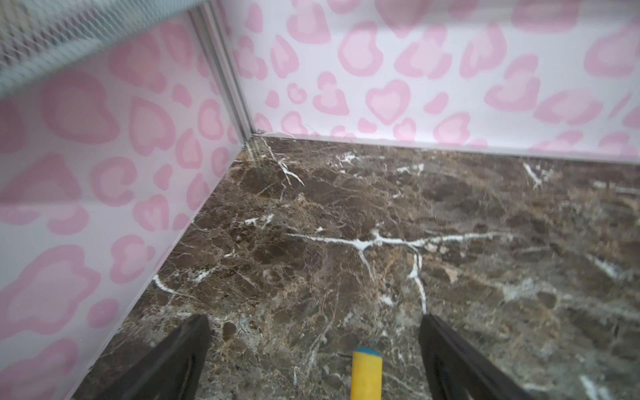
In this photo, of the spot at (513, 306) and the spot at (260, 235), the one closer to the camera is the spot at (513, 306).
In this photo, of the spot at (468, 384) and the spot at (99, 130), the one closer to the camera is the spot at (468, 384).
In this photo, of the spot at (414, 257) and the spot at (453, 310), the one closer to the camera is the spot at (453, 310).
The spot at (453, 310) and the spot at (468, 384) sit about 19.8 centimetres from each other.
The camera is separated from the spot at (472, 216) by 29.3 centimetres.
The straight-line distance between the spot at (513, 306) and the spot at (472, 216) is 10.5 centimetres.
